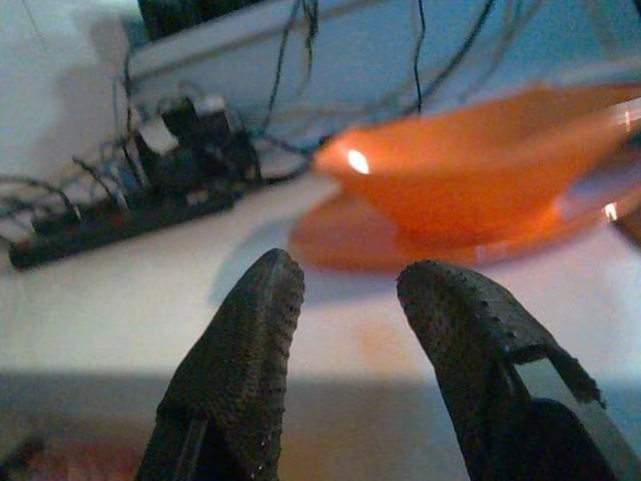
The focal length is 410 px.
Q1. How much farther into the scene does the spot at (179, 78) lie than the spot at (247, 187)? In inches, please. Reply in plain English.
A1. Depth-wise, the spot at (179, 78) exceeds the spot at (247, 187) by 6.2 in.

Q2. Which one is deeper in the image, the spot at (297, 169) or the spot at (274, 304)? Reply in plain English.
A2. Of the spot at (274, 304) and the spot at (297, 169), the one sitting further away is the spot at (297, 169).

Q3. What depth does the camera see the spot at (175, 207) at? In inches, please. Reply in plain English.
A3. The depth of the spot at (175, 207) is 18.4 in.

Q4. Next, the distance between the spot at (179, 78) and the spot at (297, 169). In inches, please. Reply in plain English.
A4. A string stretched from the spot at (179, 78) to the spot at (297, 169) would measure 12.0 in.

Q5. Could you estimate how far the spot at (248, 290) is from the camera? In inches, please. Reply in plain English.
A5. The spot at (248, 290) lies at roughly 3.2 in from the camera.

